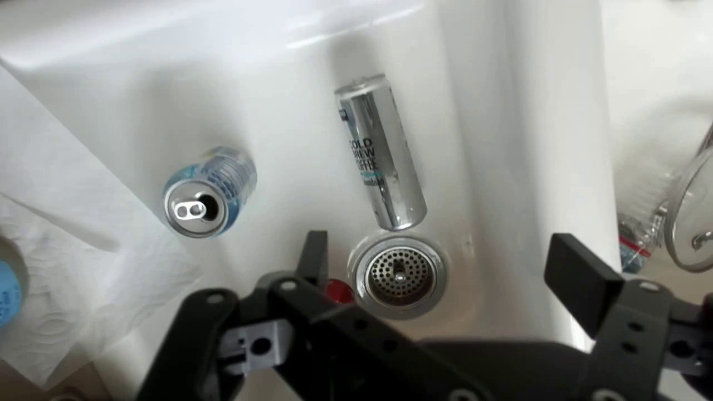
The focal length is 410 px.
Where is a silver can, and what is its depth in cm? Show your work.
Location: (384, 156)
Endpoints: (358, 80), (405, 229)
Span in the image = √((405 - 358)² + (229 - 80)²) = 156 px
Real span ≈ 16.0 cm
Depth = focal length × real span / span in the image = 410 × 16.0 / 156 = 42.1 cm
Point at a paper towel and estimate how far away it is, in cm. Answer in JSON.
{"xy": [67, 223], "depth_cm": 27.3}
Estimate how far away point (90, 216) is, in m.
0.274
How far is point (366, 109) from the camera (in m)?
0.389
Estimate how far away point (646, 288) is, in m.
0.114
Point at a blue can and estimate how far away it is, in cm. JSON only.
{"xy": [209, 191], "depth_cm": 34.4}
